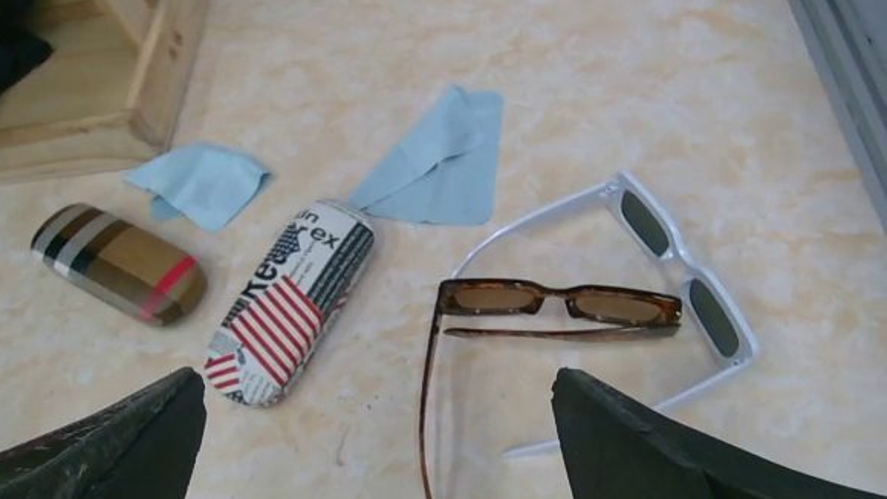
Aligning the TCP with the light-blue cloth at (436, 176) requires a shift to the right.
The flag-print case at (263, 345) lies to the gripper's left.
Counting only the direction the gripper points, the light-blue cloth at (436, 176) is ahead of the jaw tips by 29.3cm.
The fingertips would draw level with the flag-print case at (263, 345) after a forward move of 14.7cm.
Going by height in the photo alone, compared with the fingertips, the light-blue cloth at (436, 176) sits higher.
